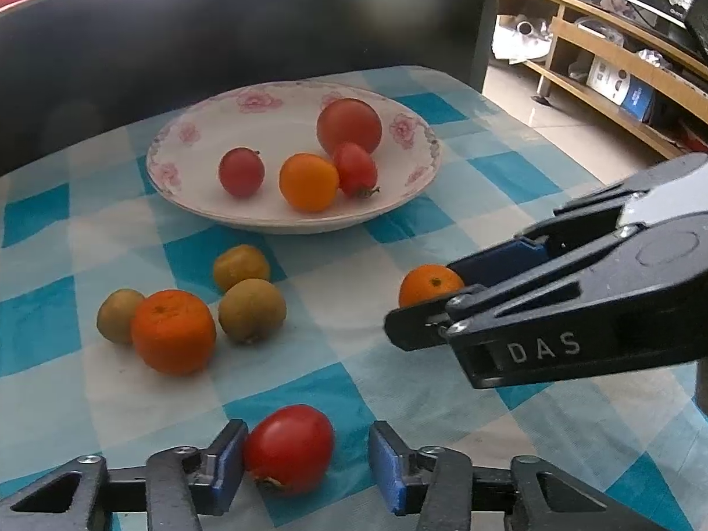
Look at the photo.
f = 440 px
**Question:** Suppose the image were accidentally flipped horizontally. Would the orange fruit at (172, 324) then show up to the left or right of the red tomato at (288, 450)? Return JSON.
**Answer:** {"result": "right"}

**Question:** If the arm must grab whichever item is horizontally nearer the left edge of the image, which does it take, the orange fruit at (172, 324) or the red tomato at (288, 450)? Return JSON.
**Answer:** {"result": "the orange fruit"}

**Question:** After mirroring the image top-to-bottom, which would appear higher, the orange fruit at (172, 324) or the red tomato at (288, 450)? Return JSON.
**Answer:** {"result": "the red tomato"}

